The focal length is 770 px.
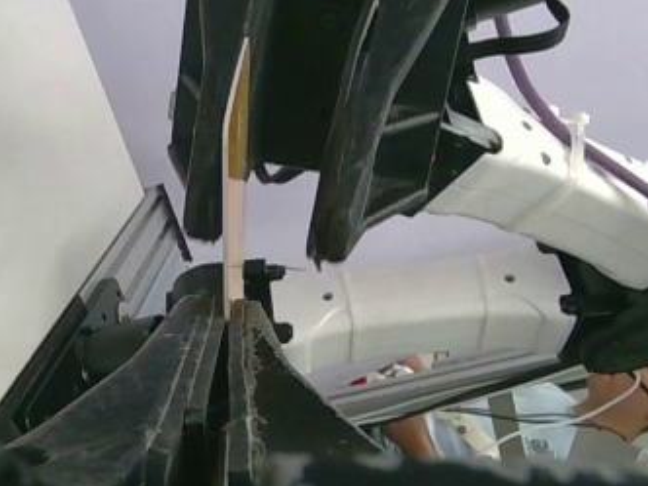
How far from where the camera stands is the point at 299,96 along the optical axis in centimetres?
22.4

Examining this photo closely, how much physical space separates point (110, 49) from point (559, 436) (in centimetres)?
64.8

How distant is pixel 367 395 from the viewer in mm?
844

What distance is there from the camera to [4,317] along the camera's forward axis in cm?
45.8

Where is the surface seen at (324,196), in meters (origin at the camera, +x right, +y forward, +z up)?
(0.000, 0.163, 0.010)

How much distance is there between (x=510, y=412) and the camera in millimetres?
908

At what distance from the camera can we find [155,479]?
0.07 metres

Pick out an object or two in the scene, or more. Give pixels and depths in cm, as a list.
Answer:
- card [235,159]: 16.3 cm

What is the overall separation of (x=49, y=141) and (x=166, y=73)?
0.669ft

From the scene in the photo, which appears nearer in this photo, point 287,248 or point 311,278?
point 311,278

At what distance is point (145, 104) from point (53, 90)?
16.4 centimetres

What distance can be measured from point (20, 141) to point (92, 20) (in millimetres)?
244

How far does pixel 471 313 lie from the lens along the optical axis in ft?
1.63

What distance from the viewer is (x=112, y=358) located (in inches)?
20.23

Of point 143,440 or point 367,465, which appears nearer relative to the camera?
point 367,465

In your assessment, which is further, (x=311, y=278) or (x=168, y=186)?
(x=168, y=186)

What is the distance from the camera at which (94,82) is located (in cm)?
70.2

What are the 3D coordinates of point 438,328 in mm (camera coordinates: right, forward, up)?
(71, 497, -54)
